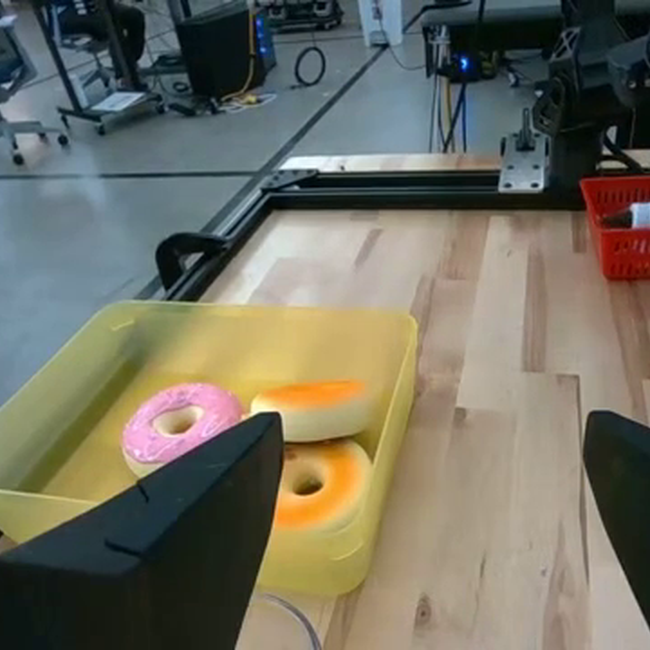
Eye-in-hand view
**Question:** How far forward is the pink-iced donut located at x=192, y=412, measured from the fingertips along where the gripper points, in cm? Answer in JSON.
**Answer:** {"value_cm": 27.0}

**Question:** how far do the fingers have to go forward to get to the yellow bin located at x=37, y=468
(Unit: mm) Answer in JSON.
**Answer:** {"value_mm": 240}

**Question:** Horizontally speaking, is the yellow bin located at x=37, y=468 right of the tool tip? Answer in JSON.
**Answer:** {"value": false}

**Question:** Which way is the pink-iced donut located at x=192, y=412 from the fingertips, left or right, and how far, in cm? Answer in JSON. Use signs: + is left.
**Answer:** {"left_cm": 14.6}

